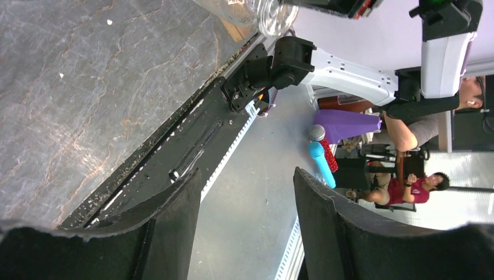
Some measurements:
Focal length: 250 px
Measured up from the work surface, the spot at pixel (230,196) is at 0.000 metres.
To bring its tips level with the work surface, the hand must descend 0.251 metres.
